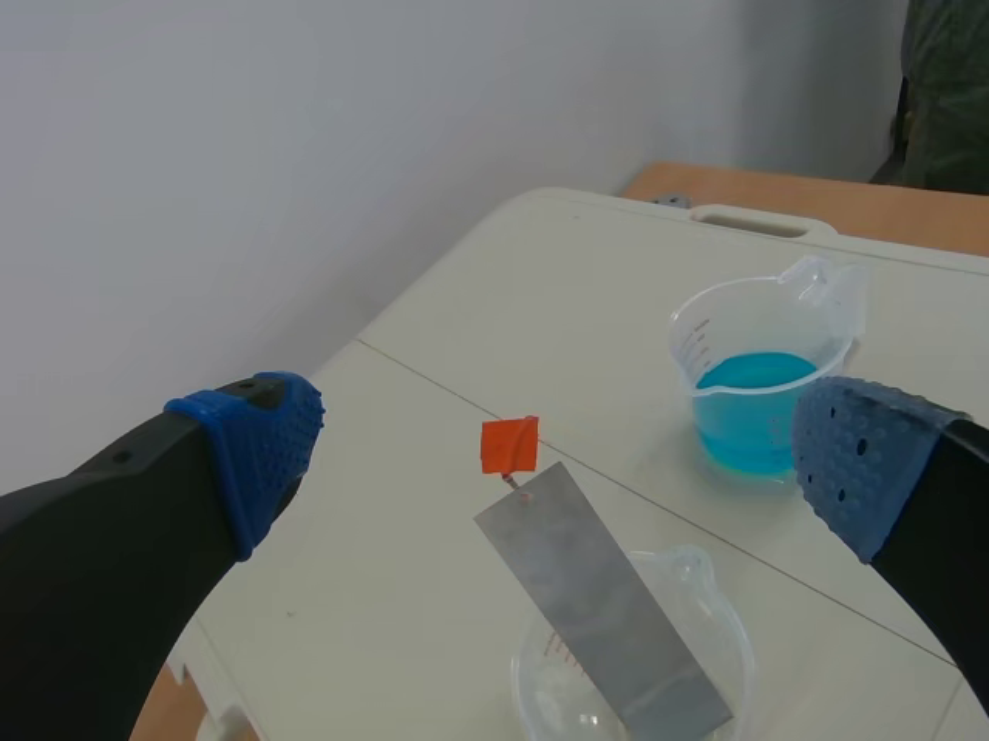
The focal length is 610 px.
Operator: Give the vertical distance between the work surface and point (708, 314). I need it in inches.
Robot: 2.6 in
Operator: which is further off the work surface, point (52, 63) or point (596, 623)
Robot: point (52, 63)
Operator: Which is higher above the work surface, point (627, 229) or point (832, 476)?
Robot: point (832, 476)
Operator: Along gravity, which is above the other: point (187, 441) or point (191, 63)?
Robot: point (187, 441)
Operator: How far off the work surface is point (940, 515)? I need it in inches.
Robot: 9.7 in
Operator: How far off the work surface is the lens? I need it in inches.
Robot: 13.0 in
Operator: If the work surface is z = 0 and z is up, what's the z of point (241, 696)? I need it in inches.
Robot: 0.0 in
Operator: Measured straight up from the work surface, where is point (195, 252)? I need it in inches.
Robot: 4.4 in
